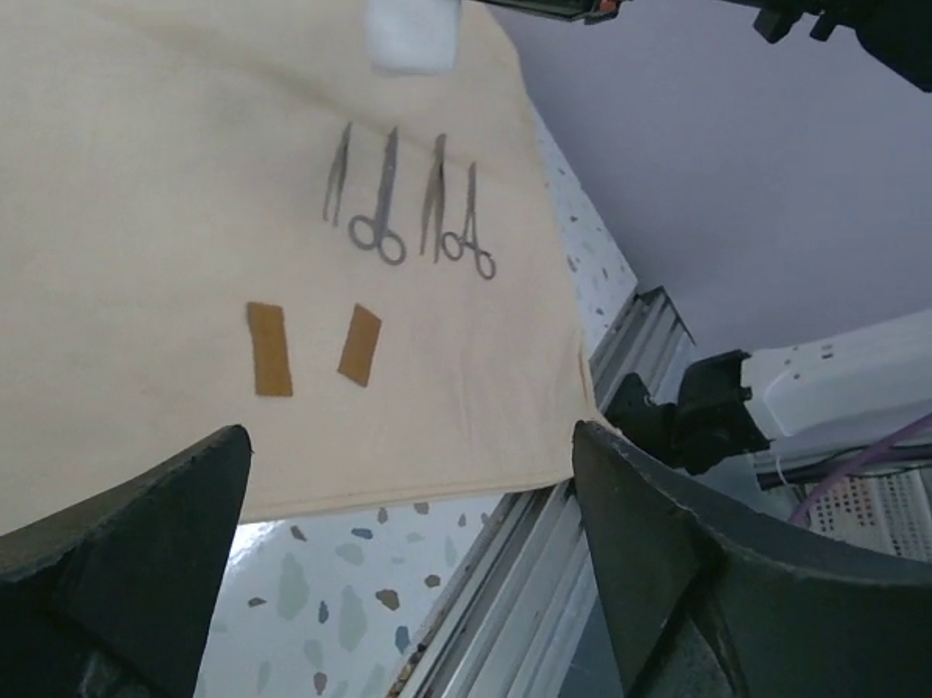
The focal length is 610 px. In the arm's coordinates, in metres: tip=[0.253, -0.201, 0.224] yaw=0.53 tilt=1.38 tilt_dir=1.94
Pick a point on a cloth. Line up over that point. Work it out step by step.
Cloth: pixel (145, 106)
Spot straight below the gripper: (131, 533)
Offset right in the picture ≈ -0.050 m (as if seen from straight overhead; perspective puts the point's pixel right of the landing spot)
Offset up in the picture ≈ 0.245 m
Picture right, in the arm's axes = (cos(yaw), sin(yaw)) = (cos(0.53), sin(0.53)) = (0.863, 0.506)
Picture up, in the arm's axes = (-sin(yaw), cos(yaw)) = (-0.506, 0.863)
Move = offset right × picture right + offset up × picture up = -0.050 × (0.863, 0.506) + 0.245 × (-0.506, 0.863) = (-0.167, 0.186) m
Goal = tip + move = (0.253, -0.201) + (-0.167, 0.186) = (0.086, -0.015) m
Distance to move = √((-0.167)² + 0.186²) = 0.250 m
Lined up already (within 0.02 m)? 0.250 ≥ 0.02, so no
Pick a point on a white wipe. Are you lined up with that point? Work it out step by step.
White wipe: pixel (412, 21)
Spot straight below the gripper: (131, 533)
Offset right in the picture ≈ 0.034 m
Offset up in the picture ≈ 0.241 m
Picture right, in the arm's axes = (cos(yaw), sin(yaw)) = (cos(0.53), sin(0.53)) = (0.863, 0.506)
Picture up, in the arm's axes = (-sin(yaw), cos(yaw)) = (-0.506, 0.863)
Move = offset right × picture right + offset up × picture up = 0.034 × (0.863, 0.506) + 0.241 × (-0.506, 0.863) = (-0.093, 0.225) m
Goal = tip + move = (0.253, -0.201) + (-0.093, 0.225) = (0.160, 0.024) m
Distance to move = √((-0.093)² + 0.225²) = 0.243 m
Lined up (within 0.02 m)? 0.243 ≥ 0.02, so no
